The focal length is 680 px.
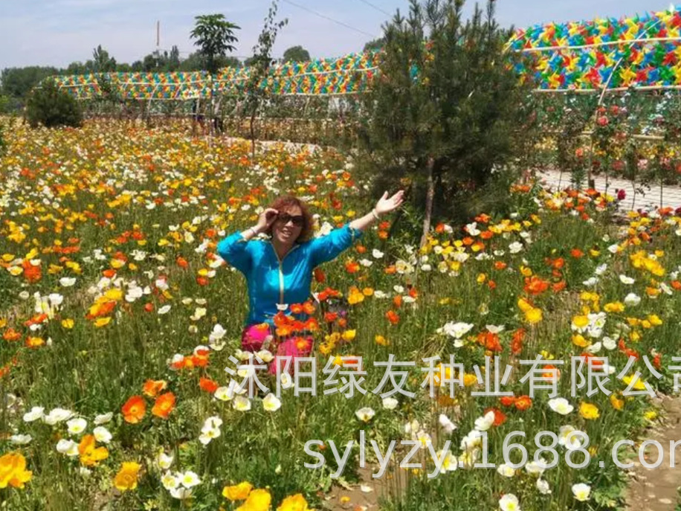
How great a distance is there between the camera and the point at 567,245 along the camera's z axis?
18.7ft

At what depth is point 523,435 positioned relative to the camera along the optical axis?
103 inches

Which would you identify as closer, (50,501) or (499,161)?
(50,501)

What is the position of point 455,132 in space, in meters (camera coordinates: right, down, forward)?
(0.91, -0.98, 5.46)

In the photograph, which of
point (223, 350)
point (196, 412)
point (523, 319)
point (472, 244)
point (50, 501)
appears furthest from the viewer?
point (472, 244)

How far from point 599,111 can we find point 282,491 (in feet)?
24.0

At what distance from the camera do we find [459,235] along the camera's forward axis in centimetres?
581

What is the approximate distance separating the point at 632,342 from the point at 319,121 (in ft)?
43.3

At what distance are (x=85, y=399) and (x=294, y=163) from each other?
691 centimetres

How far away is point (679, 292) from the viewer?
465 centimetres

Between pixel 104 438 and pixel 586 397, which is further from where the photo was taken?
pixel 586 397

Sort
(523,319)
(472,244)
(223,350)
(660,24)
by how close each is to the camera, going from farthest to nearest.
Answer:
(660,24)
(472,244)
(523,319)
(223,350)

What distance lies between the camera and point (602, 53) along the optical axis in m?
12.9

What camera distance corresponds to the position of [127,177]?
25.9ft

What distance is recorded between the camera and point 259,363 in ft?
10.6

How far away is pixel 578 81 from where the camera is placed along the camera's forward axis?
42.7 feet

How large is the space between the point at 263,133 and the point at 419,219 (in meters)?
14.1

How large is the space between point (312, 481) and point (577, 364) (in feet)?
4.47

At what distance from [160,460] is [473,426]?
1.26 m

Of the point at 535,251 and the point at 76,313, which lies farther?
the point at 535,251

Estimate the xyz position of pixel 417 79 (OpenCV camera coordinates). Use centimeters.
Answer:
(61, -141, 547)

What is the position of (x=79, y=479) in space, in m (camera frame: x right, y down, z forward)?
(-0.96, 0.82, 2.43)

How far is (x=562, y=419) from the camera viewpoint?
2.88 meters
